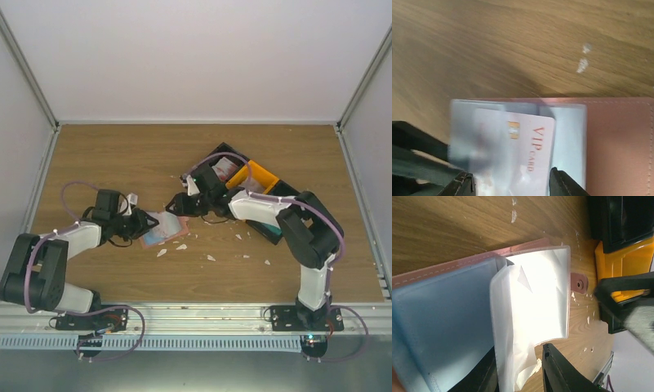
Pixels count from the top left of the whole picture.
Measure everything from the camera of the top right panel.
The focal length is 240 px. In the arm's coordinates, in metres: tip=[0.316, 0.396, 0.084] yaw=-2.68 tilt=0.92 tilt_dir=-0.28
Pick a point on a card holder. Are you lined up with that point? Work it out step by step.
Card holder: pixel (619, 151)
Going straight down, the gripper lands at: (581, 166)
Gap right in the picture: about 0.021 m
Gap up in the picture: about 0.010 m
Picture right, in the arm's axes = (cos(yaw), sin(yaw)) = (cos(-2.68), sin(-2.68)) = (-0.895, -0.445)
Picture up, in the arm's axes = (-sin(yaw), cos(yaw)) = (0.445, -0.895)
Move = gap right * picture right + gap up * picture up = 0.021 * (-0.895, -0.445) + 0.010 * (0.445, -0.895) = (-0.014, -0.018) m
Target = tip + move = (0.316, 0.396) + (-0.014, -0.018) = (0.302, 0.378) m
Distance to move = sqrt((-0.014)^2 + (-0.018)^2) = 0.023 m
Lined up (within 0.02 m)? 0.023 >= 0.02, so no
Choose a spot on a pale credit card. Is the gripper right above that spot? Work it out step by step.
Pale credit card: pixel (516, 181)
Going straight down, the gripper lands at: (581, 166)
Gap right in the picture: about -0.040 m
Gap up in the picture: about -0.011 m
Picture right, in the arm's axes = (cos(yaw), sin(yaw)) = (cos(-2.68), sin(-2.68)) = (-0.895, -0.445)
Picture up, in the arm's axes = (-sin(yaw), cos(yaw)) = (0.445, -0.895)
Move = gap right * picture right + gap up * picture up = -0.040 * (-0.895, -0.445) + (-0.011) * (0.445, -0.895) = (0.031, 0.028) m
Target = tip + move = (0.316, 0.396) + (0.031, 0.028) = (0.347, 0.424) m
Distance to move = sqrt(0.031^2 + 0.028^2) = 0.042 m
Lined up (within 0.02 m)? 0.042 >= 0.02, so no
